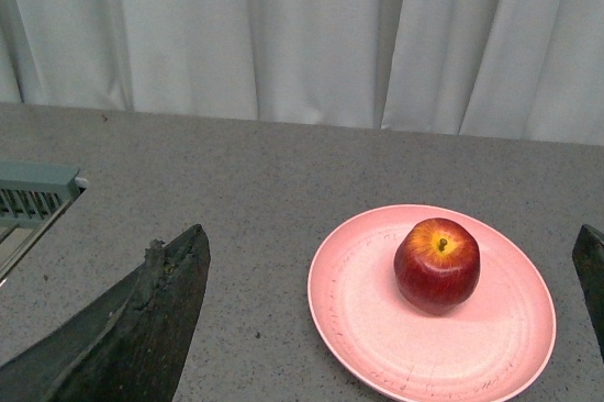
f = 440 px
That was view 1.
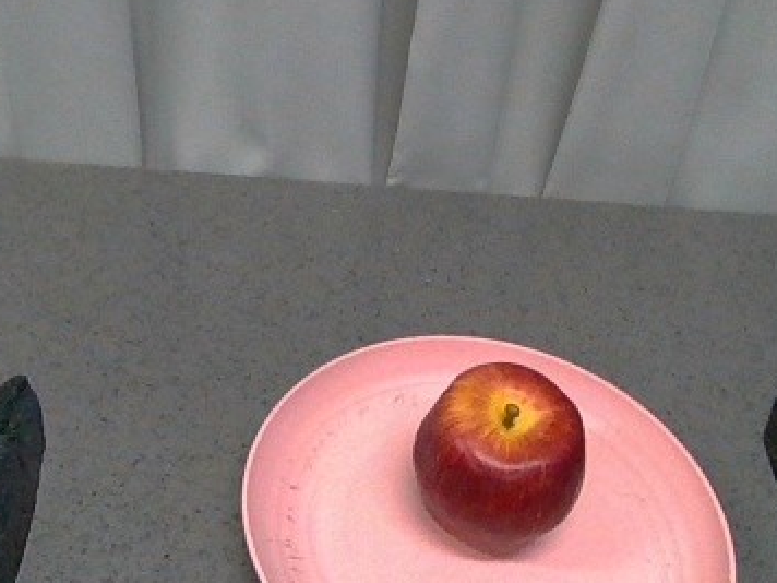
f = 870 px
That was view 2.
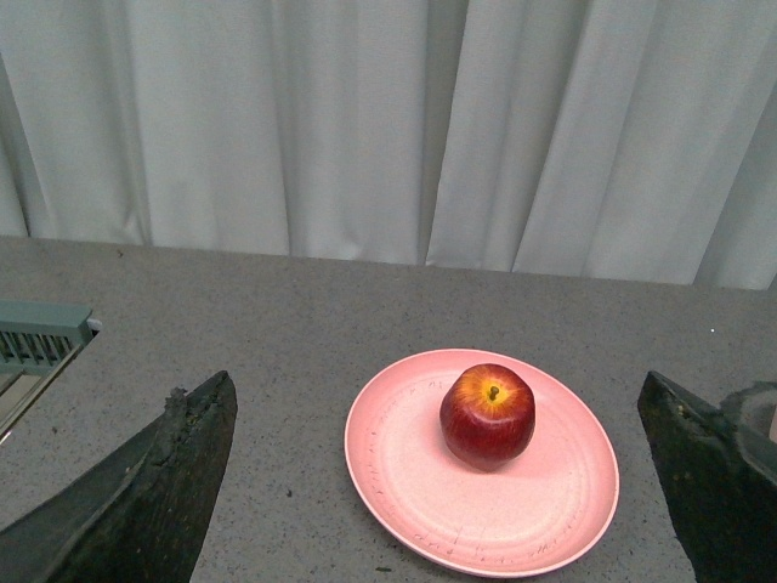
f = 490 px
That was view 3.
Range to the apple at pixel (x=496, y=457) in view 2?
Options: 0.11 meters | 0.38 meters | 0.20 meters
0.38 meters
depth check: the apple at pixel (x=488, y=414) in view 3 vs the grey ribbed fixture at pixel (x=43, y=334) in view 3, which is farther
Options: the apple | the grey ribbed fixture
the grey ribbed fixture
